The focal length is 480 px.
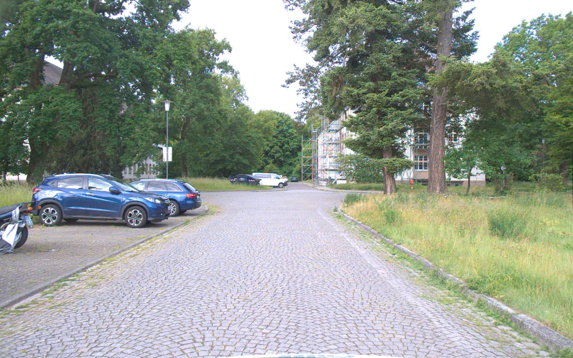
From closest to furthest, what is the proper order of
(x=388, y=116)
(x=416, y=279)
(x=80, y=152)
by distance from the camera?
(x=416, y=279) → (x=388, y=116) → (x=80, y=152)

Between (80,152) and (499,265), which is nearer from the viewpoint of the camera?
(499,265)

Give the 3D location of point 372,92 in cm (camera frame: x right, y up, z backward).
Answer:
(465, 461, -2773)

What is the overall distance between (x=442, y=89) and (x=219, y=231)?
15.2 metres

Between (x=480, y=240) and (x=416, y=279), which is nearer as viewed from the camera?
(x=416, y=279)

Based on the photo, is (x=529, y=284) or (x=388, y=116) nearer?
(x=529, y=284)

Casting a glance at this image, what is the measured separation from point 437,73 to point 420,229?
17155mm

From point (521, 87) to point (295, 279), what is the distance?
19.1 metres

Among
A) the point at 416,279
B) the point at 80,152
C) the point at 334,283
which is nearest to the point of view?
the point at 334,283

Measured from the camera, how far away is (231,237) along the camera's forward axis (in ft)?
40.4

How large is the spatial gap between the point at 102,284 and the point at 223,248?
3448 millimetres

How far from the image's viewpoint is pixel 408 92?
25.9 meters

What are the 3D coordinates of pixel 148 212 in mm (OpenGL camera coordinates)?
(-4419, -1070, -14948)

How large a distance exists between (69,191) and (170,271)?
8633 millimetres

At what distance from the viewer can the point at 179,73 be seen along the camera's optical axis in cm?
3442

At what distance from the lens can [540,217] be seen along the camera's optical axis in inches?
548

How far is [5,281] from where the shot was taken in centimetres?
732

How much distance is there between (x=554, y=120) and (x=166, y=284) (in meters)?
32.5

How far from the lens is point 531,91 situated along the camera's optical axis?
22644 mm

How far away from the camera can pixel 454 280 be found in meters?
7.33

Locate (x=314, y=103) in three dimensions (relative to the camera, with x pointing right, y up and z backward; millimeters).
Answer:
(1530, 4488, -31192)

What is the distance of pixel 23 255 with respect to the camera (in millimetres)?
9729

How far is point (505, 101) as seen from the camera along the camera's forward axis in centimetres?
2344
